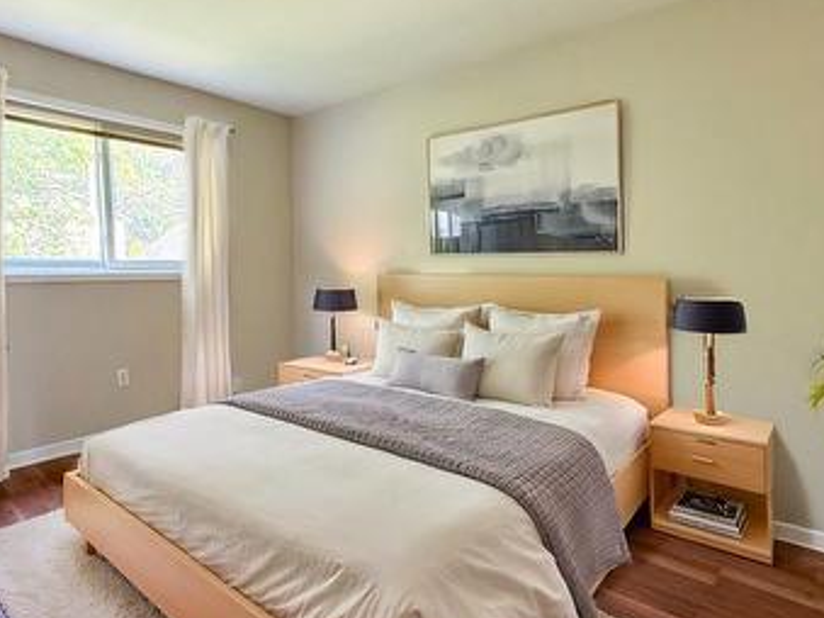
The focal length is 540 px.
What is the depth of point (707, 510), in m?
2.458
